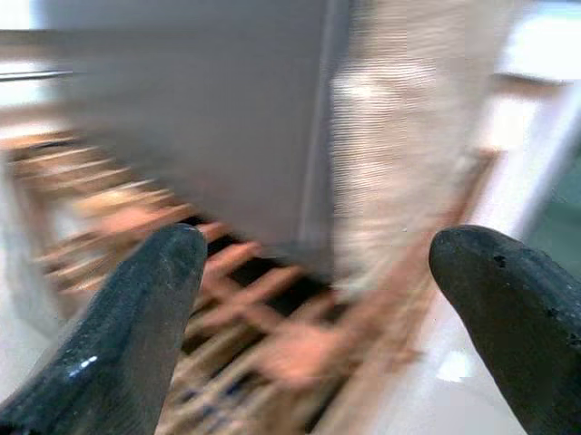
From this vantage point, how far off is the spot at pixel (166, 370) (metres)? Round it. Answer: 0.08 m or so.
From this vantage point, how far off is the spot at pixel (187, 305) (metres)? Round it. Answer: 0.09 m or so.
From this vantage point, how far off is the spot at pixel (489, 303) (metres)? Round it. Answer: 0.08 m or so.
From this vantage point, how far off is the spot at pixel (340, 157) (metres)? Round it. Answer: 0.22 m or so.
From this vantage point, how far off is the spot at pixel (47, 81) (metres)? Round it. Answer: 0.47 m or so.
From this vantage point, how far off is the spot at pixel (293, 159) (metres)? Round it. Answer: 0.24 m or so.
